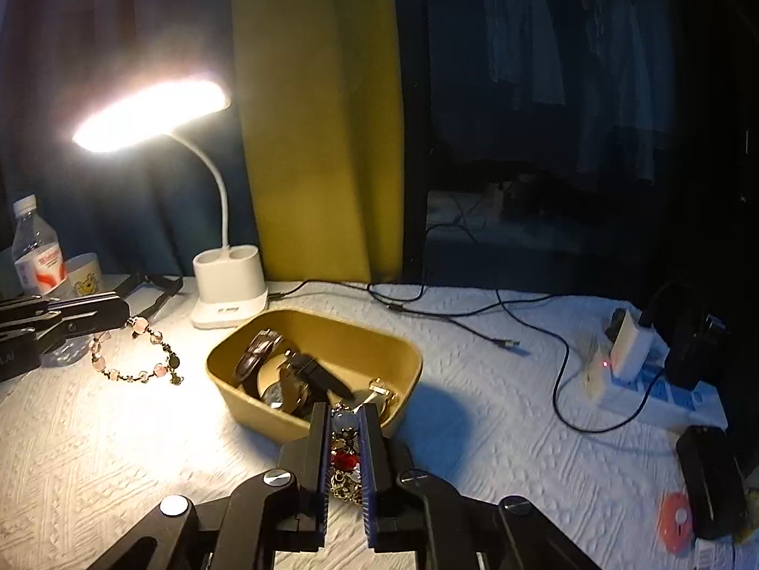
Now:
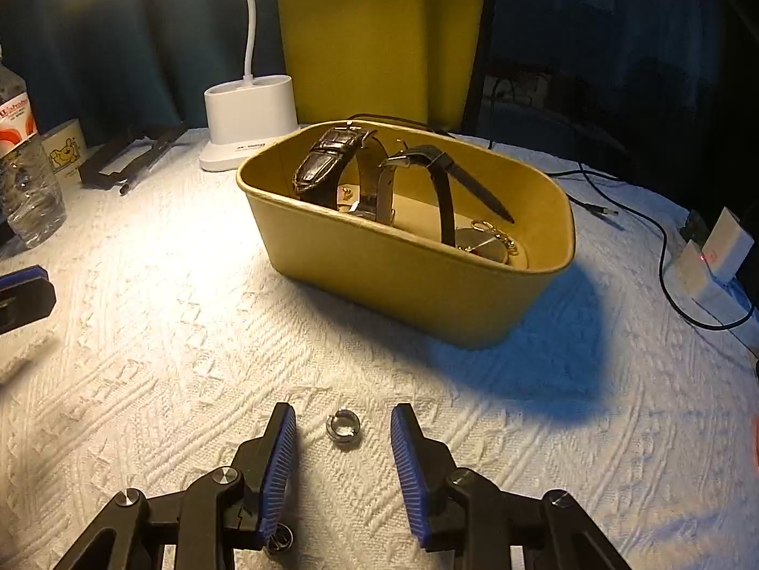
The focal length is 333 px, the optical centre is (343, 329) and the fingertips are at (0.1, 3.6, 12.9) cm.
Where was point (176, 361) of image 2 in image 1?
[169, 471]
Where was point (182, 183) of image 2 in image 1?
[178, 335]
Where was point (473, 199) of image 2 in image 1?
[370, 364]
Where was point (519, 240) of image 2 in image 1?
[402, 392]
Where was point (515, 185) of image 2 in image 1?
[395, 353]
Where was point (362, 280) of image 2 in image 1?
[276, 434]
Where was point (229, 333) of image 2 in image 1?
[202, 456]
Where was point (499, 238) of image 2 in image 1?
[382, 393]
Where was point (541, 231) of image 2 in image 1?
[409, 389]
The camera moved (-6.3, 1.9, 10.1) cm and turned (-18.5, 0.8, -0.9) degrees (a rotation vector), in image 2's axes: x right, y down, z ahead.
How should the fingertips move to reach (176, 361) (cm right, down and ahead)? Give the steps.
Match in image 1: (169, 471)
Lens distortion: too large to triangulate
Depth: about 14.5 cm
Right of the camera: about -8.0 cm
Down from the camera: about 1.5 cm
From the fingertips = (right, down, depth) - fingertips = (-8.0, 1.5, 14.5) - (0.1, 3.6, 12.9) = (-8.1, -2.1, 1.6) cm
Between the fingers? no
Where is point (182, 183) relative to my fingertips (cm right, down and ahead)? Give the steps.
Match in image 1: (178, 335)
Lens distortion: too large to triangulate
Depth: about 26.0 cm
Right of the camera: about -14.9 cm
Down from the camera: about -13.5 cm
From the fingertips = (right, down, depth) - fingertips = (-14.9, -13.5, 26.0) - (0.1, 3.6, 12.9) = (-15.0, -17.1, 13.1) cm
Between the fingers? no
